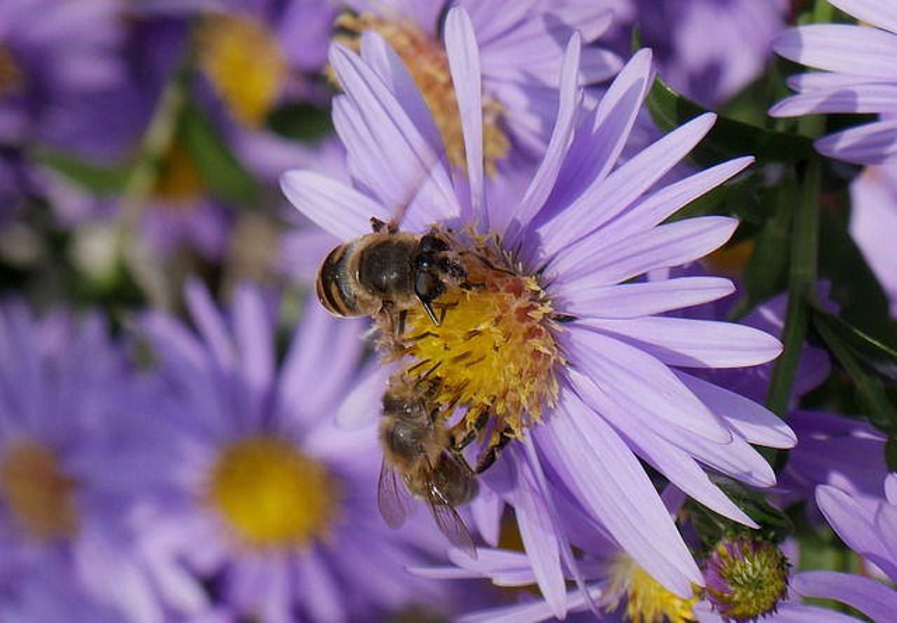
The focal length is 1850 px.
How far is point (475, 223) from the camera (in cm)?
12.7
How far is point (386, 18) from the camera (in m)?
0.144
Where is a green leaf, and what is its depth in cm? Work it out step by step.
Pixel: (725, 132)
Opposite edges: (646, 104), (805, 159)
Apparent size = √((805 − 646)² + (159 − 104)²) = 168 px
Real size ≈ 1.1 cm
Depth = focal length × real size / apparent size = 1850 × 1.1 / 168 = 12.1 cm
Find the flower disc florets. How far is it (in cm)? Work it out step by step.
Pixel: (488, 341)
Opposite edges: (474, 237), (502, 430)
Apparent size = √((502 − 474)² + (430 − 237)²) = 195 px
Real size ≈ 1.4 cm
Depth = focal length × real size / apparent size = 1850 × 1.4 / 195 = 13.3 cm
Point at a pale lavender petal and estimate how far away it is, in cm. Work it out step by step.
Pixel: (470, 103)
Opposite edges: (459, 7), (484, 232)
Apparent size = √((484 − 459)² + (232 − 7)²) = 226 px
Real size ≈ 1.5 cm
Depth = focal length × real size / apparent size = 1850 × 1.5 / 226 = 12.3 cm
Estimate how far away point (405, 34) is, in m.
0.143
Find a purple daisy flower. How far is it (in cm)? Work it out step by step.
Pixel: (559, 299)
Opposite edges: (379, 38), (698, 581)
Apparent size = √((698 − 379)² + (581 − 38)²) = 630 px
Real size ≈ 4.2 cm
Depth = focal length × real size / apparent size = 1850 × 4.2 / 630 = 12.3 cm
